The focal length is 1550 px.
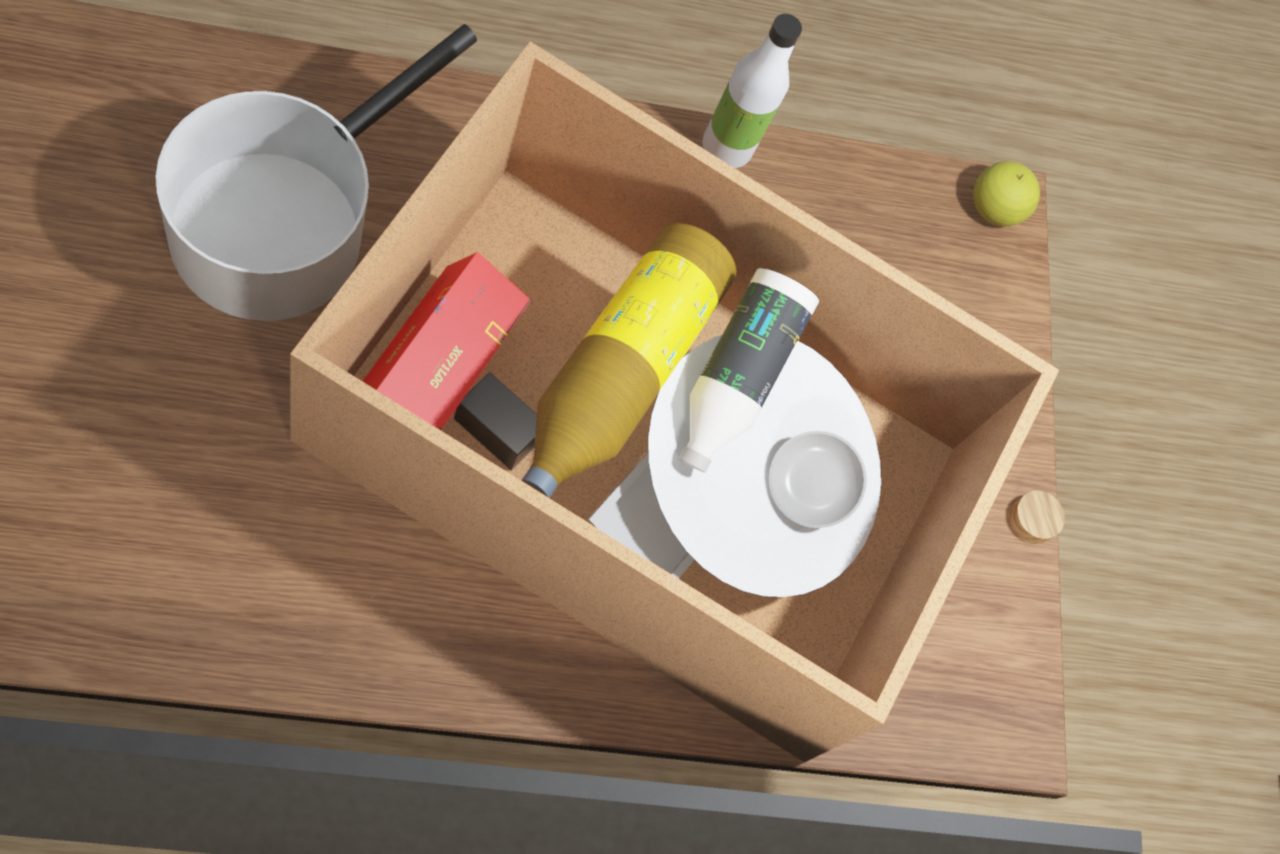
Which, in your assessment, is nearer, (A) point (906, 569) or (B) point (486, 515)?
(B) point (486, 515)

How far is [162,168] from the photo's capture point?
1492 mm

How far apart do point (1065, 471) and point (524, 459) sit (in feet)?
4.087

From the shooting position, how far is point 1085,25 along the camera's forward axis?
286.0 cm

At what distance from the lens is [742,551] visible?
1.498m

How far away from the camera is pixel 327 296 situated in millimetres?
1579

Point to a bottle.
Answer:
(752,95)

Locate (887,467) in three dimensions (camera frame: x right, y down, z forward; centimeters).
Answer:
(26.5, 4.3, 165.6)

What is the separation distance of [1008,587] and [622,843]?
1.609 ft

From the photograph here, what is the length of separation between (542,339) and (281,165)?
0.331 metres

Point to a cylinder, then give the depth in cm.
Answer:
[1037,517], 165.2 cm

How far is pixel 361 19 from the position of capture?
2.541 m

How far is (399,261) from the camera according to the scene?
1.454 metres

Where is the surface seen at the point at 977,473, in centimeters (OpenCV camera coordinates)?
(32.6, 4.5, 149.2)

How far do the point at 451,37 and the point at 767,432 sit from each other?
0.513 metres

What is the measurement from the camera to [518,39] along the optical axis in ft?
8.499

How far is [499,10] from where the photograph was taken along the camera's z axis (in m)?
2.603

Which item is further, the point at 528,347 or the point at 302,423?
the point at 528,347

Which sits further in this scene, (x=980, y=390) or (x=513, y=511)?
(x=980, y=390)
